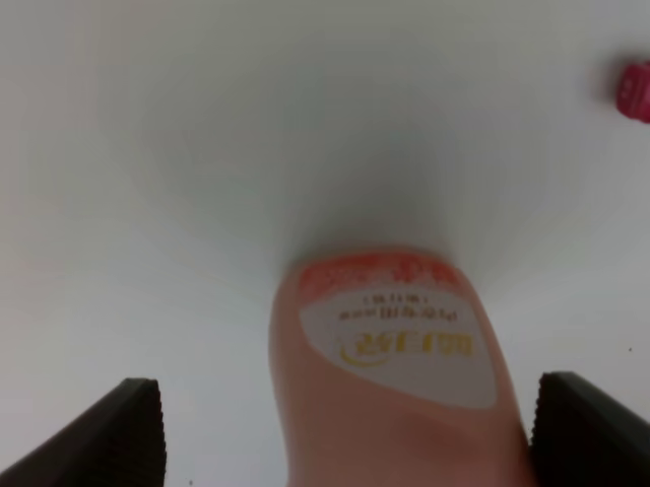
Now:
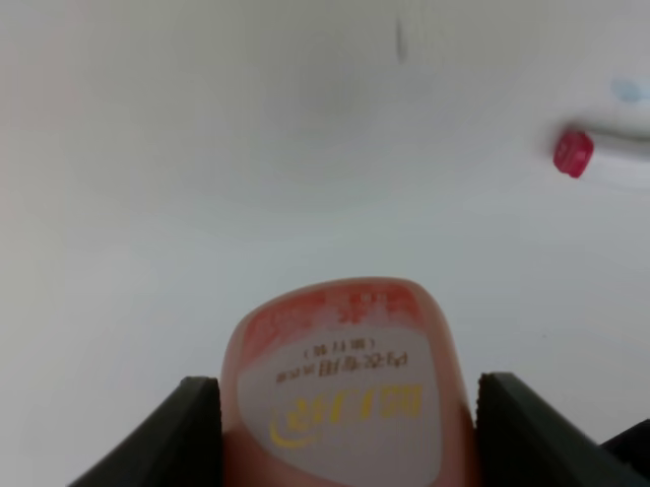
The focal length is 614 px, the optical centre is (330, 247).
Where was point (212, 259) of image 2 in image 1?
[216, 286]
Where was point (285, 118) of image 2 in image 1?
[279, 68]
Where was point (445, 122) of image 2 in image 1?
[501, 41]
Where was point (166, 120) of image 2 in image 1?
[121, 95]
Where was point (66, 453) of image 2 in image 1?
out of view
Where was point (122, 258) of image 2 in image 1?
[100, 299]
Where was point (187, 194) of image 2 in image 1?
[167, 198]
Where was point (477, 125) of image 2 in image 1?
[548, 38]
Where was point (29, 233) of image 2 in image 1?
out of view
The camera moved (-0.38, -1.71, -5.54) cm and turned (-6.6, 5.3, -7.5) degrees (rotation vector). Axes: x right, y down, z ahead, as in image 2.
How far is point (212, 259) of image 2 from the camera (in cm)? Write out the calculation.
Same point in image 1: (216, 286)
Lens distortion: small
Corrected for the turn = (216, 286) rotated by (6.6, -5.3, 7.5) degrees = (156, 196)
Parallax in y = 196 - 259 = -63 px
Pixels from centre = 196 - 247 = -51 px
Depth = (focal length * move down - pixels from centre * move ahead) / parallax = (614 * (-1.71) - (-51) * (-5.54)) / (-63) = (-1049.94 - 282.54) / (-63) = -1332.48 / (-63) = 21.2 cm
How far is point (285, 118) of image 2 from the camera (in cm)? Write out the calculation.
Same point in image 1: (279, 68)
Lens distortion: small
Corrected for the turn = (279, 68) rotated by (6.6, -5.3, 7.5) degrees = (248, -23)
Parallax in y = -23 - 118 = -141 px
Pixels from centre = -23 - 247 = -270 px
Depth = (focal length * move down - pixels from centre * move ahead) / parallax = (614 * (-1.71) - (-270) * (-5.54)) / (-141) = (-1049.94 - 1495.8) / (-141) = -2545.74 / (-141) = 18.1 cm
